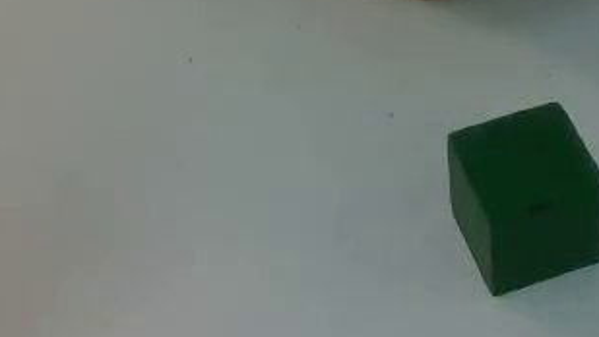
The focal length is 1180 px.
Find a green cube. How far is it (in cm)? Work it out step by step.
Pixel: (530, 192)
Endpoints: (503, 117), (556, 275)
Span in pixels = sqrt((556 - 503)^2 + (275 - 117)^2) = 167 px
True span: about 6.7 cm
Depth = focal length * true span / span in pixels = 1180 * 6.7 / 167 = 47.3 cm
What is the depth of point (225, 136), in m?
0.537
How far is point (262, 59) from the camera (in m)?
0.569
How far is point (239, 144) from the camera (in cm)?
53.3
